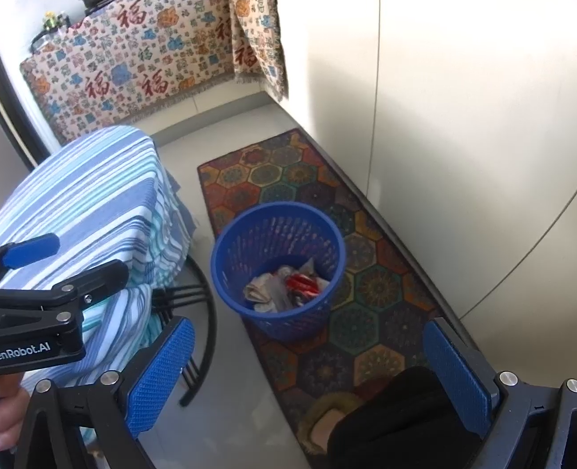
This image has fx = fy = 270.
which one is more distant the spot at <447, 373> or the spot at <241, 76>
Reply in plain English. The spot at <241, 76> is the farther one.
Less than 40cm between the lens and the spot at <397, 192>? no
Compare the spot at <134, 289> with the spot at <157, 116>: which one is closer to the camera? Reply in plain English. It's the spot at <134, 289>.
